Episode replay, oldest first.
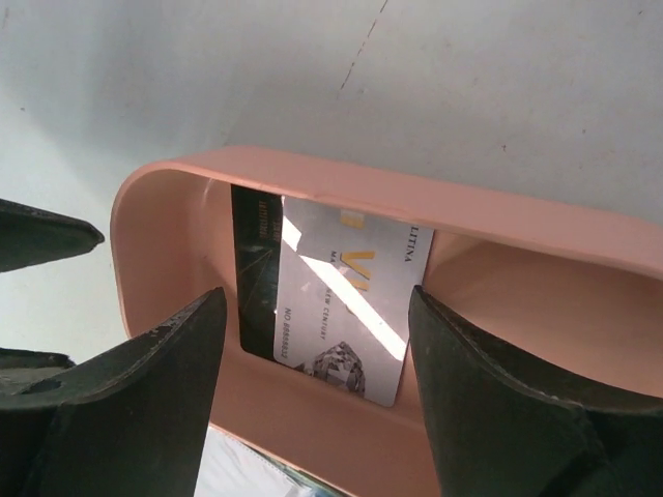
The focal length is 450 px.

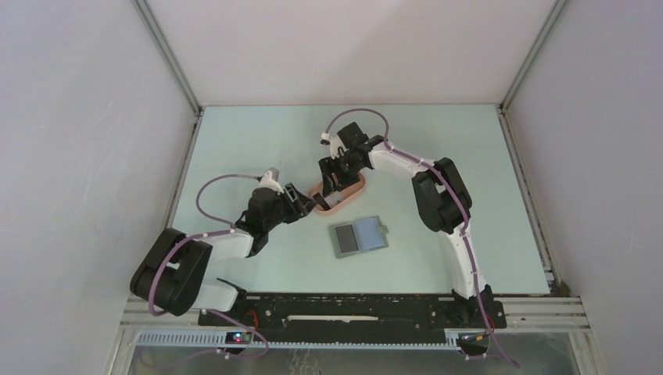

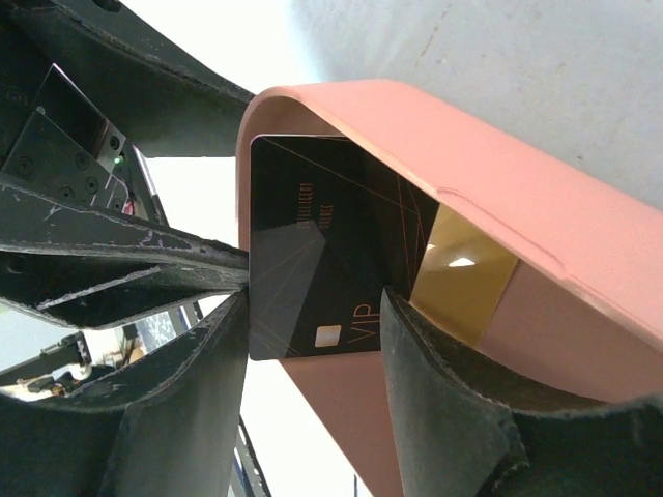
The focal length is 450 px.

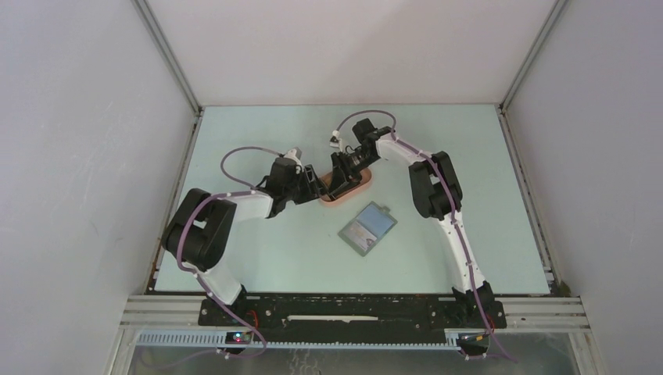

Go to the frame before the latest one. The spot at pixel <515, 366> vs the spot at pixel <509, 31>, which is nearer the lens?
The spot at pixel <509, 31>.
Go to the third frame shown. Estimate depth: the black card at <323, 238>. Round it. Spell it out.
Thirteen centimetres.
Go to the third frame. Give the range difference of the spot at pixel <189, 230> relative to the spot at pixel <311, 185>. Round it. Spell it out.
Twenty-six centimetres.
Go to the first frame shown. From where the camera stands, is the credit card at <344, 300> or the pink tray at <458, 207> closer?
The pink tray.
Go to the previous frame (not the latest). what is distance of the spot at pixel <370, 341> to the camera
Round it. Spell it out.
Fifteen centimetres.
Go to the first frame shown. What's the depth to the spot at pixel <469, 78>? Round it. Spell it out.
Thirteen centimetres.
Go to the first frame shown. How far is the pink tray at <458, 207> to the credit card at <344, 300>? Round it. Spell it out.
Seven centimetres.
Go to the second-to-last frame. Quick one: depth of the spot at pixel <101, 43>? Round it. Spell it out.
Thirteen centimetres.
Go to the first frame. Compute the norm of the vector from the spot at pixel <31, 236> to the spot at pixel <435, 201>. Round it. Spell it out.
Fifteen centimetres.
